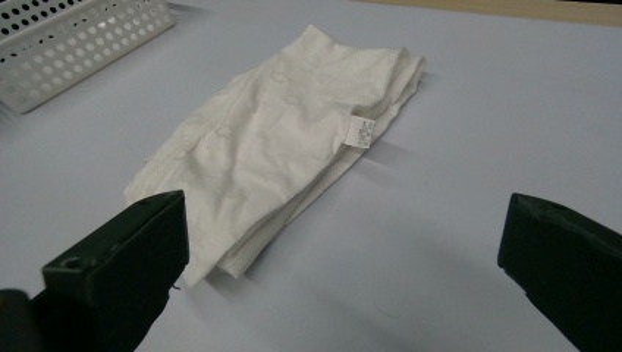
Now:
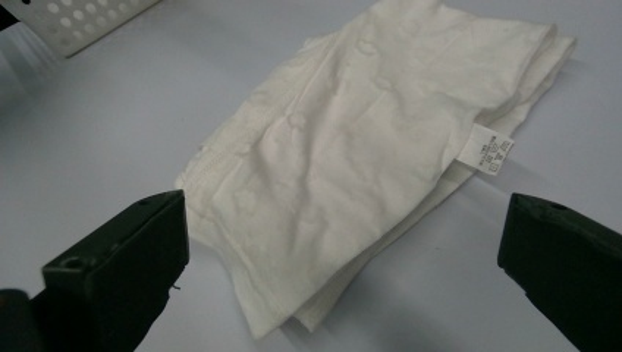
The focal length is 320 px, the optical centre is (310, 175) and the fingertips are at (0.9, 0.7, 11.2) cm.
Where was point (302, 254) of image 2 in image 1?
[225, 218]
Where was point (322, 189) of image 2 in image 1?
[243, 177]
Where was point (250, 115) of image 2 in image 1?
[186, 131]
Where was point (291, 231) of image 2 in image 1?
[216, 204]
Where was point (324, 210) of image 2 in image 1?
[244, 189]
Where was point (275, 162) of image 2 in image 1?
[206, 162]
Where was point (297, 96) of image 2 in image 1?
[224, 115]
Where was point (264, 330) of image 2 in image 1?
[196, 278]
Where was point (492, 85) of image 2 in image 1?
[369, 92]
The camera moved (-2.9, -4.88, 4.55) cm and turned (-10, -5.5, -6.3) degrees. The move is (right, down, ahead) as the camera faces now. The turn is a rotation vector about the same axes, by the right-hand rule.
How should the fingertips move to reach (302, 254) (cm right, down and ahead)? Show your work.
Same point in image 1: (225, 218)
Lens distortion: small
Corrected for the turn = (225, 218) rotated by (10, 5.5, 6.3) degrees = (257, 154)
Disparity in y = 154 − 254 = -100 px
Pixels from centre = 154 − 175 = -21 px
Depth = (focal length × move down − pixels from centre × move ahead) ÷ disparity = (320 × (-4.88) − (-21) × 4.55) ÷ (-100) = (-1561.6 − (-95.55)) ÷ (-100) = -1466.05 ÷ (-100) = 14.7 cm
Right of the camera = (x − centre x) × depth ÷ focal length = (302 − 310) × 14.7 ÷ 320 = -0.4 cm
Down from the camera = (y − centre y) × depth ÷ focal length = (254 − 175) × 14.7 ÷ 320 = 3.6 cm
Offset = (right, down, depth) − fingertips = (-0.4, 3.6, 14.7) − (0.9, 0.7, 11.2) = (-1.3, 2.9, 3.5) cm
Between the fingers? no
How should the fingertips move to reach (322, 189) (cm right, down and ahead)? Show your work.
Same point in image 1: (243, 177)
Lens distortion: small
Corrected for the turn = (243, 177) rotated by (10, 5.5, 6.3) degrees = (277, 115)
Disparity in y = 115 − 189 = -74 px
Pixels from centre = 115 − 175 = -60 px
Depth = (focal length × move down − pixels from centre × move ahead) ÷ disparity = (320 × (-4.88) − (-60) × 4.55) ÷ (-74) = (-1561.6 − (-273)) ÷ (-74) = -1288.6 ÷ (-74) = 17.4 cm
Right of the camera = (x − centre x) × depth ÷ focal length = (322 − 310) × 17.4 ÷ 320 = 0.7 cm
Down from the camera = (y − centre y) × depth ÷ focal length = (189 − 175) × 17.4 ÷ 320 = 0.8 cm
Offset = (right, down, depth) − fingertips = (0.7, 0.8, 17.4) − (0.9, 0.7, 11.2) = (-0.2, 0.1, 6.2) cm
Between the fingers? no
